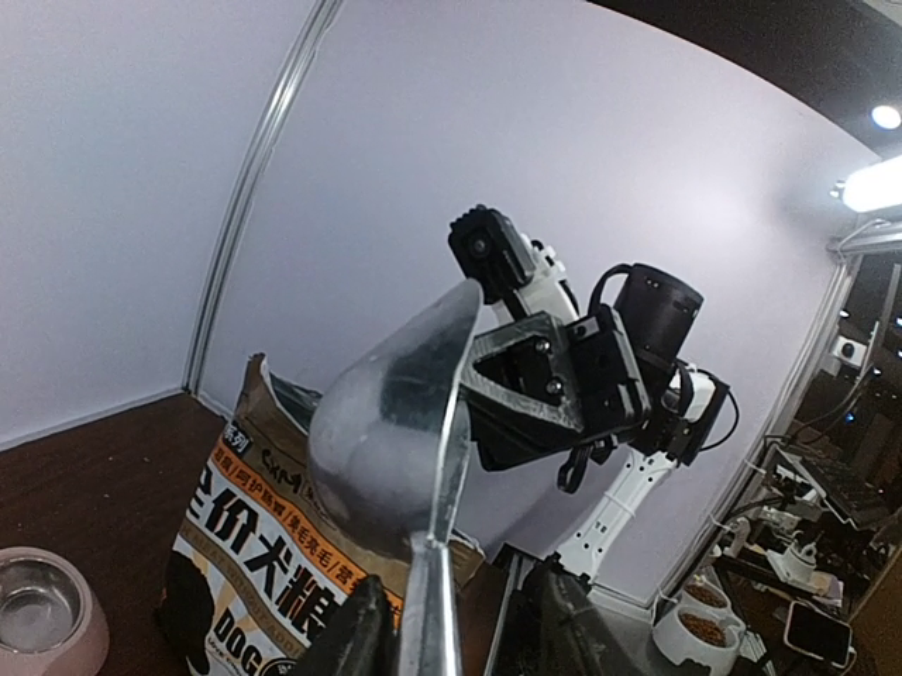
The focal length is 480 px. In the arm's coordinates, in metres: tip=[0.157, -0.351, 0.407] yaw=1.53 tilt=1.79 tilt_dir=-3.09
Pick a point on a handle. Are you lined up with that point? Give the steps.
Handle: pixel (430, 564)
Where the gripper would land if it went straight down: below the image
Error right in the image ≈ -0.012 m
Error up in the image ≈ -0.003 m
Image right, in the arm's axes = (cos(yaw), sin(yaw)) = (cos(1.53), sin(1.53)) = (0.041, 0.999)
Image up, in the arm's axes = (-sin(yaw), cos(yaw)) = (-0.999, 0.041)
Move = error right * image right + error up * image up = -0.012 * (0.041, 0.999) + (-0.003) * (-0.999, 0.041) = (0.003, -0.012) m
Goal = tip + move = (0.157, -0.351) + (0.003, -0.012) = (0.160, -0.363) m
Length of the move = sqrt(0.003^2 + (-0.012)^2) = 0.012 m
Lined up (within 0.02 m)? 0.012 < 0.02, so yes
